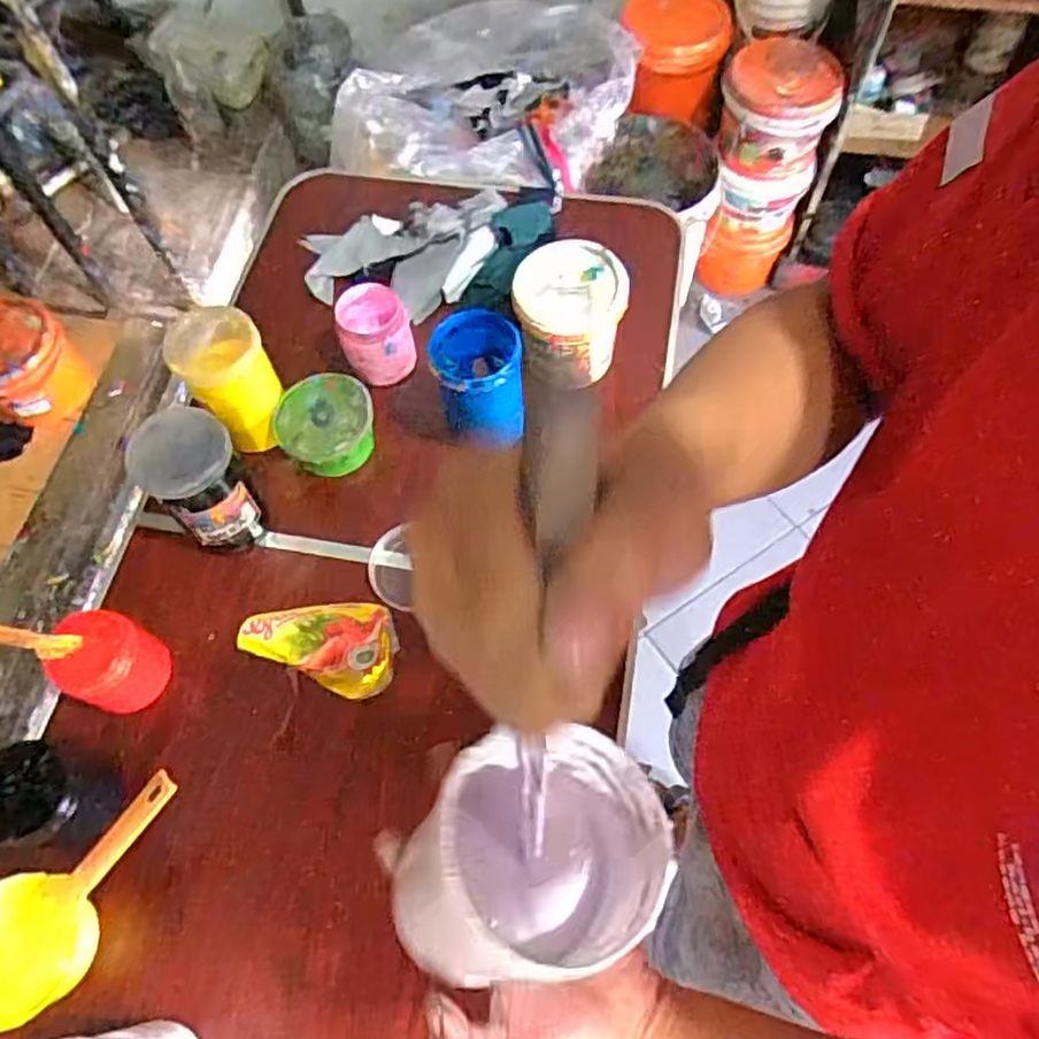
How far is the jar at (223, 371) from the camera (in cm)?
87.0
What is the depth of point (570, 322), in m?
0.850
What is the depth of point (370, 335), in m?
0.894
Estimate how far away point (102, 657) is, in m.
0.701
